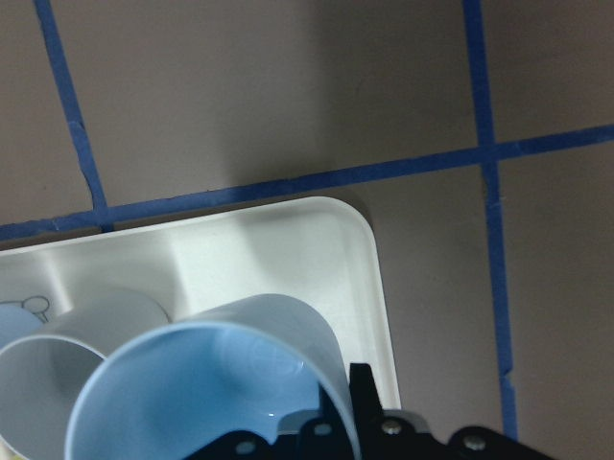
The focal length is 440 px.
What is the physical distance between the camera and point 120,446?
0.153 meters

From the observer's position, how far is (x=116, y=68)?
25.8cm

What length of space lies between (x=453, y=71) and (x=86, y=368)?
0.276m

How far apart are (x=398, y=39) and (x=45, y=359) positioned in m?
0.266

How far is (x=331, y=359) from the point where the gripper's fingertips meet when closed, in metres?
0.013

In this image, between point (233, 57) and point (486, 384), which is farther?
point (486, 384)

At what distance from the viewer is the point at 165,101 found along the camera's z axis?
0.859 feet

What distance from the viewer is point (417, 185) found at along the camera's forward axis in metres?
0.273

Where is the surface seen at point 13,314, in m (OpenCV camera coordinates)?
(-0.192, 0.054, 0.288)

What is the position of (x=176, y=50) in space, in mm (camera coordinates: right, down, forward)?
(-77, -104, 255)

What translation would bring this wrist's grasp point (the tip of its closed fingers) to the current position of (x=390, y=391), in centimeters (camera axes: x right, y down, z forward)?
(4.3, 5.1, 14.2)

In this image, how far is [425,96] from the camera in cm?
25.9

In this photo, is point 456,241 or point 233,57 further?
point 456,241

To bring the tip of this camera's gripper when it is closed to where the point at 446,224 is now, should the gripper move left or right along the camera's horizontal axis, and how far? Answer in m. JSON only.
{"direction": "right", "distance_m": 0.073}

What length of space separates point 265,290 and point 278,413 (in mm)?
92

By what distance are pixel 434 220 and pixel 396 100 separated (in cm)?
7.7

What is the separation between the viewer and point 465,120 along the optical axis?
0.861 ft

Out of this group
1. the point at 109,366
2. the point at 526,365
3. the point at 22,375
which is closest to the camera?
the point at 109,366

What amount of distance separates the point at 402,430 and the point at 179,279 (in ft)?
0.673

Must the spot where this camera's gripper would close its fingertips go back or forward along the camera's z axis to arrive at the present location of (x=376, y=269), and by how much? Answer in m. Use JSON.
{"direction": "forward", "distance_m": 0.117}

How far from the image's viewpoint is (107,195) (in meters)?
0.277

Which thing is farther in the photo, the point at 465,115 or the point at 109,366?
the point at 465,115

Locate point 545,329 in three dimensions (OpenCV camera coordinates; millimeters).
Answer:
(157, 65, 296)

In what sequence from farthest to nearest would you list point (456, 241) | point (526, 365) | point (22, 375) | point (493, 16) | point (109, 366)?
point (526, 365) → point (456, 241) → point (493, 16) → point (22, 375) → point (109, 366)

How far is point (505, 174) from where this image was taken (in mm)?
270

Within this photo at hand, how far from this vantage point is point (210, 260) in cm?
28.2

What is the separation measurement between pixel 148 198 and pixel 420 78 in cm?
17.9
